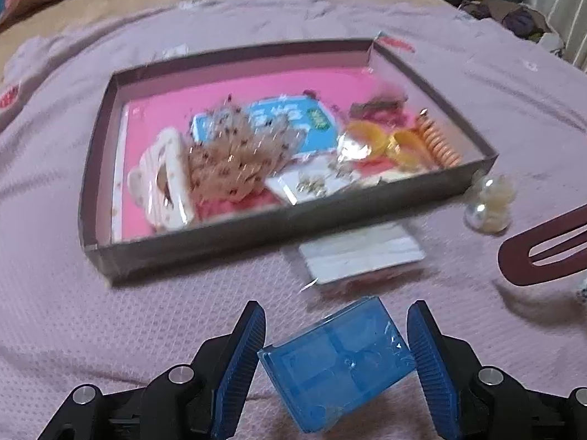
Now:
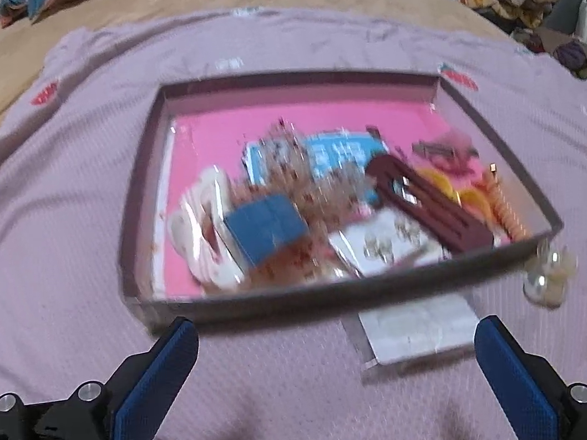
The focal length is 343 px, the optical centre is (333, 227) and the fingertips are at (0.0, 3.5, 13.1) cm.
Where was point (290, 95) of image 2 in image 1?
[233, 70]
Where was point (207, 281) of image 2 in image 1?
[160, 226]
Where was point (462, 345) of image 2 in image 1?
[401, 264]
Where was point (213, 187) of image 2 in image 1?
[166, 146]
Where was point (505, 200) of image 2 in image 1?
[438, 138]
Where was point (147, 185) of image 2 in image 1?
[104, 160]
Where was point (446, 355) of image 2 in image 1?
[385, 274]
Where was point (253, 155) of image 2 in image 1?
[200, 125]
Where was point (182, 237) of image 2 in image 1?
[140, 189]
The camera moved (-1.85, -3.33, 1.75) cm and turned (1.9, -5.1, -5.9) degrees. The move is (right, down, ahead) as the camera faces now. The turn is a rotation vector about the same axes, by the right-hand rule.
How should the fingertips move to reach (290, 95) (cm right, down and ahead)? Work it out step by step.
Same point in image 1: (233, 70)
Lens distortion: too large to triangulate
Depth by eye ~ 32.3 cm
Right of the camera ~ -4.3 cm
Down from the camera ~ -13.3 cm
From the fingertips = (right, down, depth) - fingertips = (-4.3, -13.3, 32.3) - (0.0, 3.5, 13.1) = (-4.3, -16.8, 19.2) cm
Between the fingers? no
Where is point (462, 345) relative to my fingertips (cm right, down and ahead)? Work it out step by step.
Same point in image 1: (401, 264)
Lens distortion: too large to triangulate
Depth by eye ~ 17.3 cm
Right of the camera ~ 7.2 cm
Down from the camera ~ 6.5 cm
From the fingertips = (right, down, depth) - fingertips = (7.2, 6.5, 17.3) - (0.0, 3.5, 13.1) = (7.2, 3.0, 4.2) cm
Between the fingers? no
